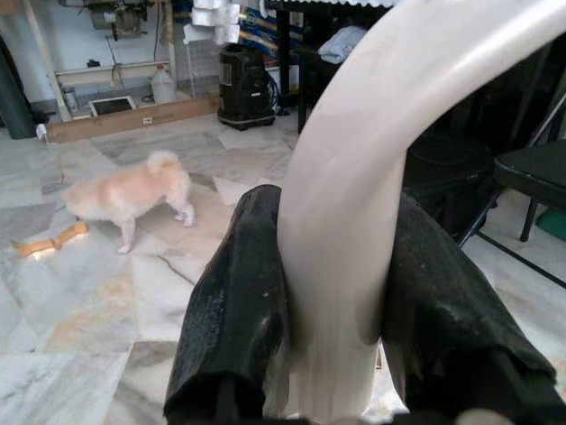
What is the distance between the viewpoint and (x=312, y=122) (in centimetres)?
6.6

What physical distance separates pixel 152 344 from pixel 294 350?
2.928 feet

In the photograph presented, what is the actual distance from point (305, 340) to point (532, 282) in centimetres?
122.6

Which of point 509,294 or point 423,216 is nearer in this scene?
point 423,216

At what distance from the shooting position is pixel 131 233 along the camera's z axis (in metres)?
1.11

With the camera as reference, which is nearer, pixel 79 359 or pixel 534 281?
pixel 79 359

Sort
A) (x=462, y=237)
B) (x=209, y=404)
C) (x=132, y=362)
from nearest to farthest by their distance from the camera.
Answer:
1. (x=209, y=404)
2. (x=132, y=362)
3. (x=462, y=237)

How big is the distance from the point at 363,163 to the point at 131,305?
1.02 metres

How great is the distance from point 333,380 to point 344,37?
5.336 ft

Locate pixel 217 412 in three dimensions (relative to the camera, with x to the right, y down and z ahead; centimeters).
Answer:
(-1.1, 3.5, 6.2)

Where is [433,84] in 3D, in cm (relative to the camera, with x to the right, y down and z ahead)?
(2.7, -2.3, 6.3)

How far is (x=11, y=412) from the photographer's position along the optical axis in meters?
0.74

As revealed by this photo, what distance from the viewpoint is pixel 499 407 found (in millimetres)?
63

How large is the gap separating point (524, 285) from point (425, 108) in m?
1.21

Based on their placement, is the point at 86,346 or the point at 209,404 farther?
the point at 86,346

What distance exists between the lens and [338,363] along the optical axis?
0.246ft

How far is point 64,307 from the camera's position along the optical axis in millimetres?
946

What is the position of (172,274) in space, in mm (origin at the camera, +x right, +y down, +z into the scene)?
(-321, 180, 1048)

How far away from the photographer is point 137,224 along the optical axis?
1248 millimetres

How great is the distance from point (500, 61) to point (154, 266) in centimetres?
111.3

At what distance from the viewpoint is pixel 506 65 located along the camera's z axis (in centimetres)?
6.3

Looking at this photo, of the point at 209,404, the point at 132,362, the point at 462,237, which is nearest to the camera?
the point at 209,404

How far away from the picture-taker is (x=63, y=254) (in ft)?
3.65
